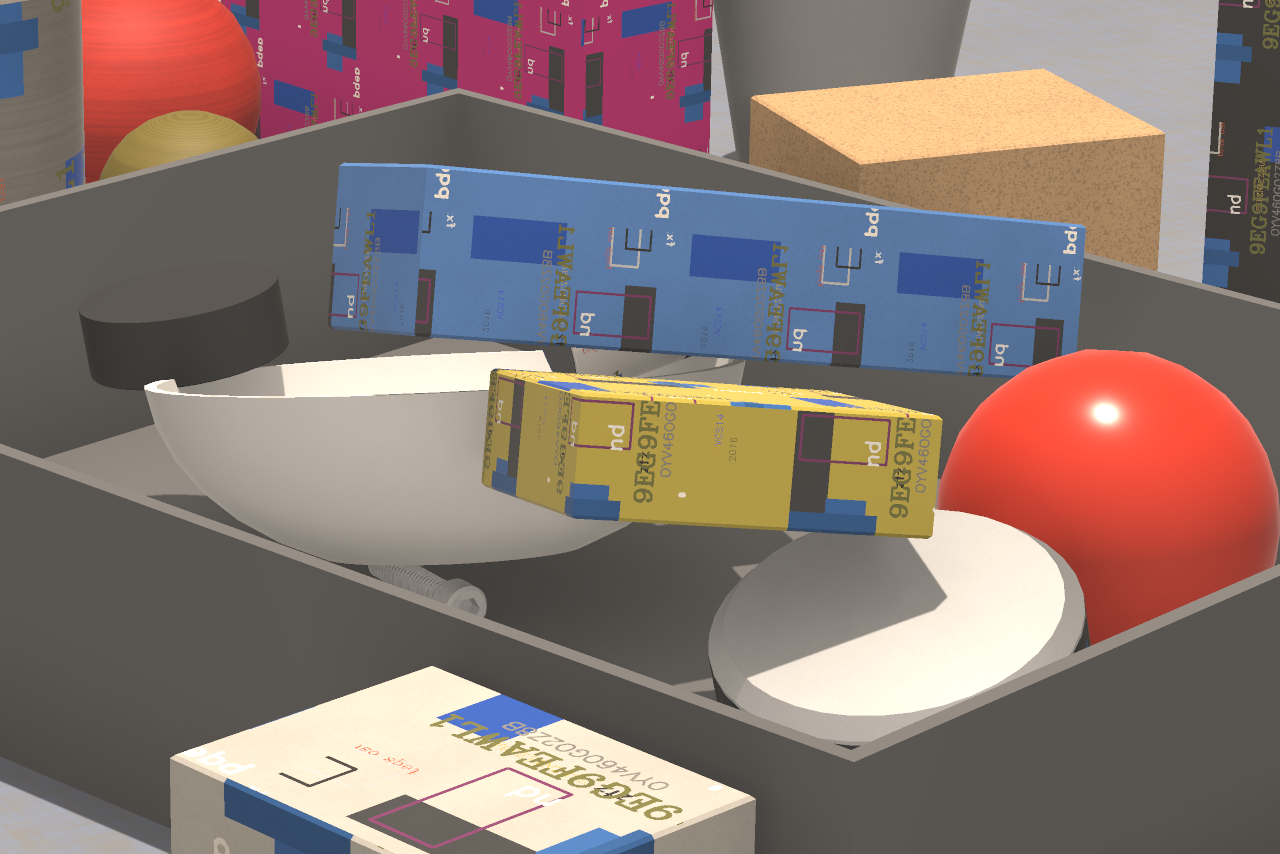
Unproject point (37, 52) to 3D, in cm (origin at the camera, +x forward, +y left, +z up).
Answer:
(129.8, 16.6, 10.3)

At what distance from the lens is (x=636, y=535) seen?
1224 mm

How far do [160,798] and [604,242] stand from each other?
0.545 feet

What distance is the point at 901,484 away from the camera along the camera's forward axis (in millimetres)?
1044

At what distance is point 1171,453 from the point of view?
1.09 metres

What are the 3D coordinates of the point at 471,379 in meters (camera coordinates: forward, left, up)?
(1.234, 0.044, 0.012)

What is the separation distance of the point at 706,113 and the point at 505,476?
0.44 meters

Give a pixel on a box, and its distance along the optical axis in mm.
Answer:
(698, 272), 1109 mm

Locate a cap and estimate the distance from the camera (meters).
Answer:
(184, 325), 1.179 meters

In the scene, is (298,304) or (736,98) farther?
(736,98)

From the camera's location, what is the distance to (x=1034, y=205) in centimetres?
130.1

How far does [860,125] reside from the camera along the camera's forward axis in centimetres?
131.0

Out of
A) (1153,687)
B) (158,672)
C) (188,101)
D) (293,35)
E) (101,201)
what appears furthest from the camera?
(293,35)

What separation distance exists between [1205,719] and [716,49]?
751 millimetres

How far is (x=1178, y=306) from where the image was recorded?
47.25 inches

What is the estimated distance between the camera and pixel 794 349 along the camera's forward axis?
3.687ft

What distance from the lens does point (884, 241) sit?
3.723 feet

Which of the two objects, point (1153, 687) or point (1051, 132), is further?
point (1051, 132)

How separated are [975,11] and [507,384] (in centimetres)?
72.8
